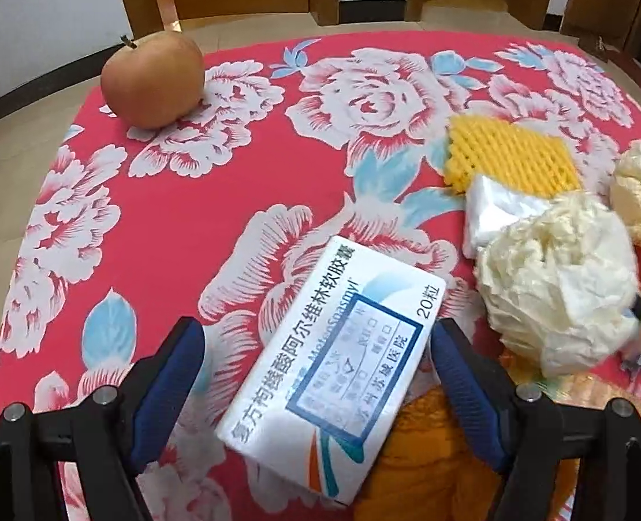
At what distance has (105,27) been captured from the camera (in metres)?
1.141

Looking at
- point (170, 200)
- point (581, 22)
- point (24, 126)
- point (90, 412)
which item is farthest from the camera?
point (581, 22)

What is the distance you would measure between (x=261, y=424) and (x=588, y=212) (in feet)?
0.406

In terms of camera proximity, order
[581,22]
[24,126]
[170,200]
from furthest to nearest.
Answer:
[581,22] > [24,126] > [170,200]

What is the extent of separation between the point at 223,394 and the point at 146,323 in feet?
0.157

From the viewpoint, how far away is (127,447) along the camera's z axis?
0.062m

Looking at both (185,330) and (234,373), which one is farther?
(234,373)

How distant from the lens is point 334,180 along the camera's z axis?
181 millimetres

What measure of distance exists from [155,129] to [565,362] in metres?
0.254

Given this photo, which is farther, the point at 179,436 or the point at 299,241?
the point at 299,241

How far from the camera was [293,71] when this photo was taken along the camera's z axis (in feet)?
0.788

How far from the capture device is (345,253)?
134mm

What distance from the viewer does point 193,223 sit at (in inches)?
6.65

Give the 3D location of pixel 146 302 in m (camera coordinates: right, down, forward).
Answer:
(-0.078, 0.020, 0.147)

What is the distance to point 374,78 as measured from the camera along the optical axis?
0.232 m

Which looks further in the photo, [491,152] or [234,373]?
[491,152]

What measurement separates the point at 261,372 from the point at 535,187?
0.497ft

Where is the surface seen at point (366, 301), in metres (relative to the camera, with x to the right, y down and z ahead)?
(0.016, 0.014, 0.124)

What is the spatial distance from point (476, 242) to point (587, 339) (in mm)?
75

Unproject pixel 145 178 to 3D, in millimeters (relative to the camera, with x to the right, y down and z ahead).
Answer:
(-104, -47, 187)

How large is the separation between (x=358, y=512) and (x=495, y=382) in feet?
0.201

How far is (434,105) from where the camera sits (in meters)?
0.213

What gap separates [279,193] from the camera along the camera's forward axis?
17.7 cm
